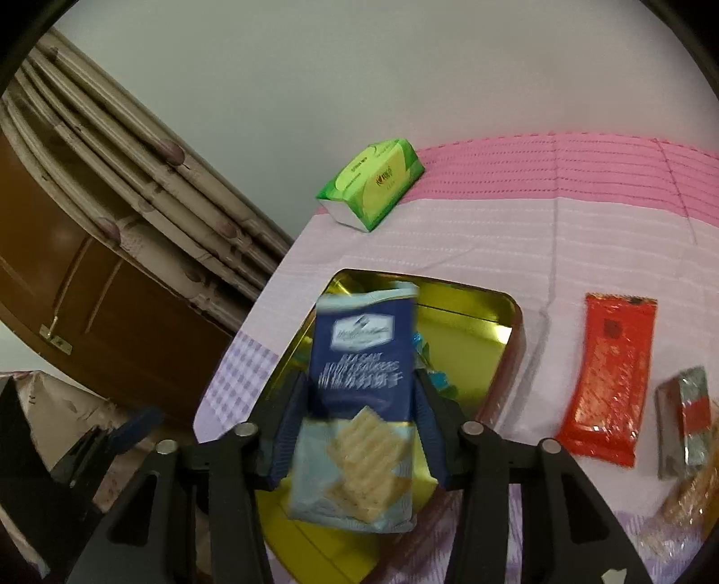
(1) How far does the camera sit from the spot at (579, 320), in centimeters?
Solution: 15.0 centimeters
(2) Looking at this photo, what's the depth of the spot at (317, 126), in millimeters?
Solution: 464 millimeters
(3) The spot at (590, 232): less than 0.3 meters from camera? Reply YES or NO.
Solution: YES
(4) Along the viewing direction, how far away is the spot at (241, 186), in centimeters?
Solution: 83.5 centimeters
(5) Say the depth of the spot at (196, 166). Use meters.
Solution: 0.745 meters
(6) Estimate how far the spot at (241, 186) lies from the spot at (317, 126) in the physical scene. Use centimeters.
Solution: 49.4 centimeters
